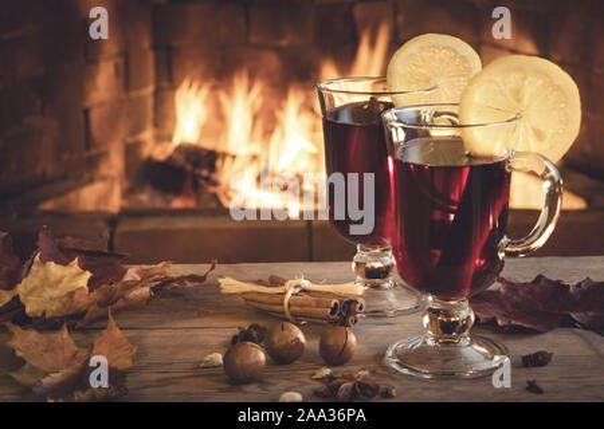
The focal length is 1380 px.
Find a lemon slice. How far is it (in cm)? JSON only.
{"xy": [524, 99], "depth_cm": 78.3}
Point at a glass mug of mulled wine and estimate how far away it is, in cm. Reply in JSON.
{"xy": [455, 229], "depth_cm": 75.9}
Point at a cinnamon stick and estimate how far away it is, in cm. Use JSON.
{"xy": [294, 299], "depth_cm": 83.6}
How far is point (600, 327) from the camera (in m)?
0.813
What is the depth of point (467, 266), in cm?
76.2
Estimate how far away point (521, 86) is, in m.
0.777
